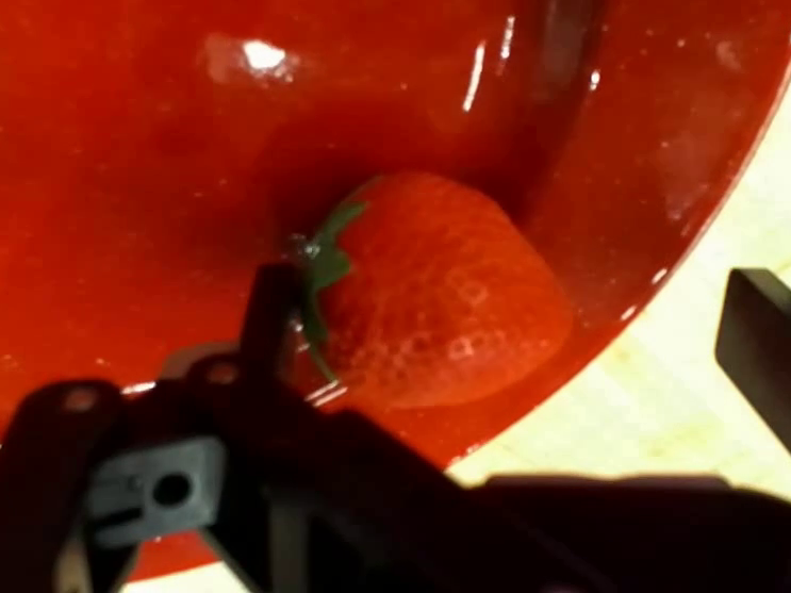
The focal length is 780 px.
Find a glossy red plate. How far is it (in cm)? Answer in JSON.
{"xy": [70, 43], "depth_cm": 13.0}
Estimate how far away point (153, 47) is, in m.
0.133
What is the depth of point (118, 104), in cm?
13.8
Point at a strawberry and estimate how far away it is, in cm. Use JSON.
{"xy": [439, 312], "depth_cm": 13.7}
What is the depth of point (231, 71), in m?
0.139
